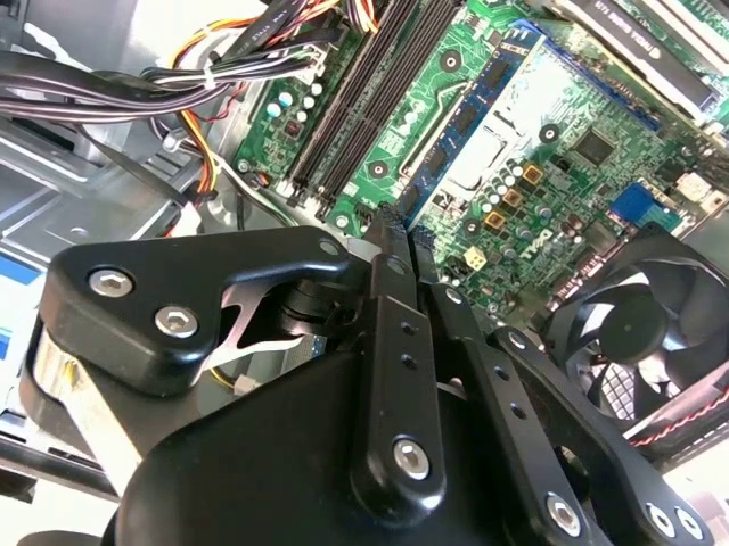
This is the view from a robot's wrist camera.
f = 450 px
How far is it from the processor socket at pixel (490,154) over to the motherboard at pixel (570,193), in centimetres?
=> 6.3 centimetres
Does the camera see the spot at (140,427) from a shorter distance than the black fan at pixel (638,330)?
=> yes
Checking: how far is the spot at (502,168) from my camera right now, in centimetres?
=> 28.1 centimetres
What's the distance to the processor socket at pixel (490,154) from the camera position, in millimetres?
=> 273 millimetres
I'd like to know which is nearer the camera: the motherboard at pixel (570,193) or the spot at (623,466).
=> the spot at (623,466)
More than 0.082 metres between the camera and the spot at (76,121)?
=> yes
